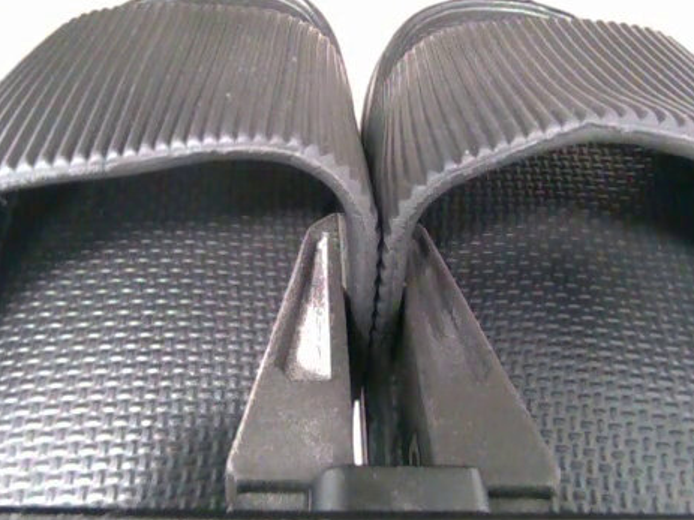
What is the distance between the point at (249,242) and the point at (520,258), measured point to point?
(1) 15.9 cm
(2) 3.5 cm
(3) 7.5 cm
3
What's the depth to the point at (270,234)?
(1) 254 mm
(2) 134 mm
2
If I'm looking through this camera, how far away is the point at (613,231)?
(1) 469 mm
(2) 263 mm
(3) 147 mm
3
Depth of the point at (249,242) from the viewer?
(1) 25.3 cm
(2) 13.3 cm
2
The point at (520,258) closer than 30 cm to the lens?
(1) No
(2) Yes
2
